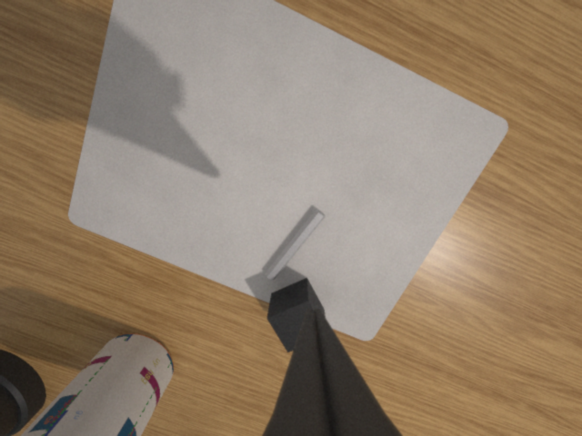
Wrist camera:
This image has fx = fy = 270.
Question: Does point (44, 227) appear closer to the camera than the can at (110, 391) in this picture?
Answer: no

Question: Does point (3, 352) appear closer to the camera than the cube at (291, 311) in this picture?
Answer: no

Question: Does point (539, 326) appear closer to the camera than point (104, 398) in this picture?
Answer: no

